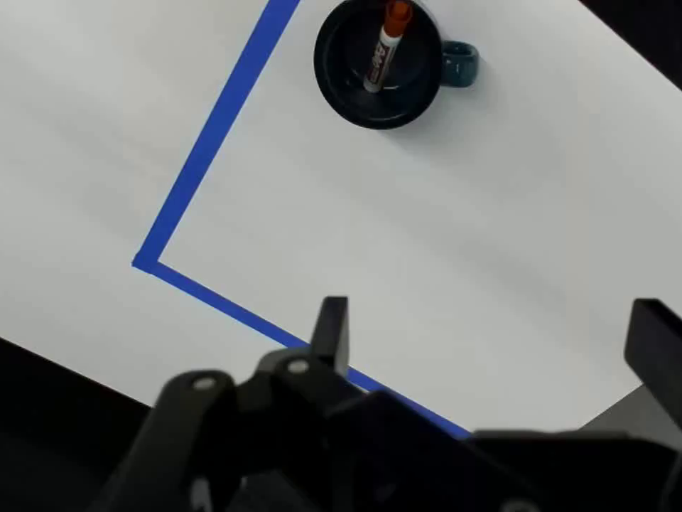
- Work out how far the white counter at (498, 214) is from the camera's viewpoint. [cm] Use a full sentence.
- The white counter at (498, 214) lies at roughly 56.2cm from the camera.
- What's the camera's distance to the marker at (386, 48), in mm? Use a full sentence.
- Seen from the camera, the marker at (386, 48) lies at a depth of 412mm.
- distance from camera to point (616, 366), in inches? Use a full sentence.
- The estimated depth of point (616, 366) from the camera is 25.6in.
